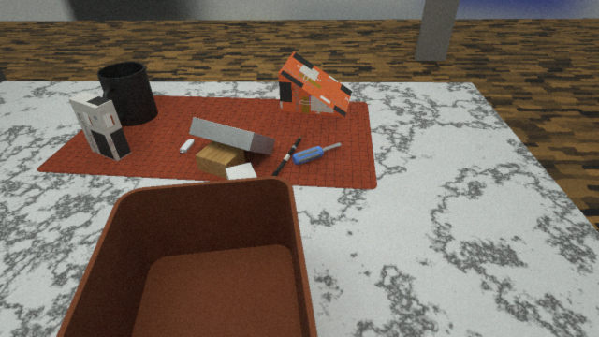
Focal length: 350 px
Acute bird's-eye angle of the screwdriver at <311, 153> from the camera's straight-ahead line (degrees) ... 61°
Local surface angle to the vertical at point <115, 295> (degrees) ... 0°
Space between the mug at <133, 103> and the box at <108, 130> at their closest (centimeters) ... 3 centimeters
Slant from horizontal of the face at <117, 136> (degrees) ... 90°
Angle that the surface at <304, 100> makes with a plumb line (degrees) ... 0°
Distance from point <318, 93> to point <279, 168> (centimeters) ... 24 centimeters
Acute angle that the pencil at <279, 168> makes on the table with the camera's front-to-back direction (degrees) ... 21°
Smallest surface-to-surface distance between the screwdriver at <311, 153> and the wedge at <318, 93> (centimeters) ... 12 centimeters
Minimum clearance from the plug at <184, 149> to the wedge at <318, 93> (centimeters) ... 20 centimeters
